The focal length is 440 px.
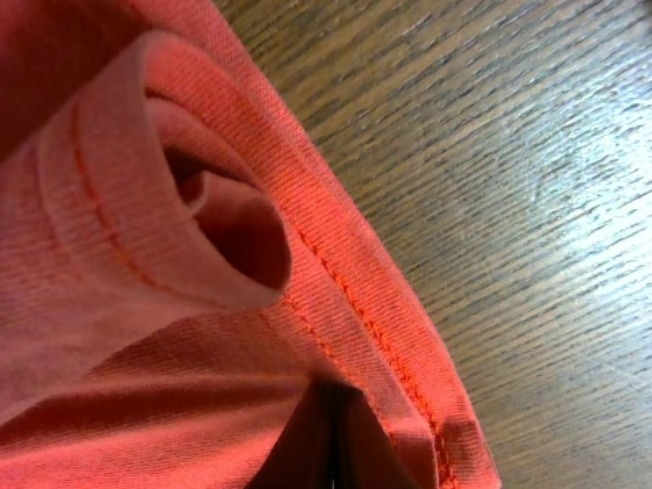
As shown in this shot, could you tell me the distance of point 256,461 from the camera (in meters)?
0.102

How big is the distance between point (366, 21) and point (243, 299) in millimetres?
43

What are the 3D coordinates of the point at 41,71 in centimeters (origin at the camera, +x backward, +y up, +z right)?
(-6.2, 2.5, -4.0)

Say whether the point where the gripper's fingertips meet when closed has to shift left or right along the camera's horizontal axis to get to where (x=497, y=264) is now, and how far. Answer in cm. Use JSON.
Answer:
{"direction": "right", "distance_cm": 3.1}

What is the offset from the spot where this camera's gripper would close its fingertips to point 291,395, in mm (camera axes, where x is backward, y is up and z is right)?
(4, 3, -8)

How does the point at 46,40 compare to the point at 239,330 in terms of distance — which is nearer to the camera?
the point at 46,40

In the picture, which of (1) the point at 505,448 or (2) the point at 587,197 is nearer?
(2) the point at 587,197

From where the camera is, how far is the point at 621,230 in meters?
0.078

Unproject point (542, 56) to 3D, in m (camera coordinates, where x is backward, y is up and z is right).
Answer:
(-0.064, 0.028, 0.032)

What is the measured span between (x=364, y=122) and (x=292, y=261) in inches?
1.01

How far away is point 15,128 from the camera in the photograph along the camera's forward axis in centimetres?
6.6

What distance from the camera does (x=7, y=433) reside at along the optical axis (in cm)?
8.8

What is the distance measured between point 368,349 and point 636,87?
62 mm

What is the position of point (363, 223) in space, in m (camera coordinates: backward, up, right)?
(-0.077, 0.004, 0.006)

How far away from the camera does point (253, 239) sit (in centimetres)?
7.0

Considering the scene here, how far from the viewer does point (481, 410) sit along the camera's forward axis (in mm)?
100

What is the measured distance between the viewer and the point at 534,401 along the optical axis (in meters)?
0.099

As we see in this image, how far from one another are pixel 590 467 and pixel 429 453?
47mm

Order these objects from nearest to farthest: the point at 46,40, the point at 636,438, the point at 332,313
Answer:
the point at 46,40
the point at 332,313
the point at 636,438

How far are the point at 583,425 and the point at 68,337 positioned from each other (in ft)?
0.364

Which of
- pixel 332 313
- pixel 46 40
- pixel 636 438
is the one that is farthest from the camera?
pixel 636 438

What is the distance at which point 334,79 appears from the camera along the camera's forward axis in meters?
0.066

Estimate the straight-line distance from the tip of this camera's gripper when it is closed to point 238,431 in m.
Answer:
0.021

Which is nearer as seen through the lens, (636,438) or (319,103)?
(319,103)

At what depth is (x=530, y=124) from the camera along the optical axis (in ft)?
0.227

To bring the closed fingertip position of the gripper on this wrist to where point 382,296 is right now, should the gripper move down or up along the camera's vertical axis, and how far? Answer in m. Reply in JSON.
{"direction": "up", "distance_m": 0.025}
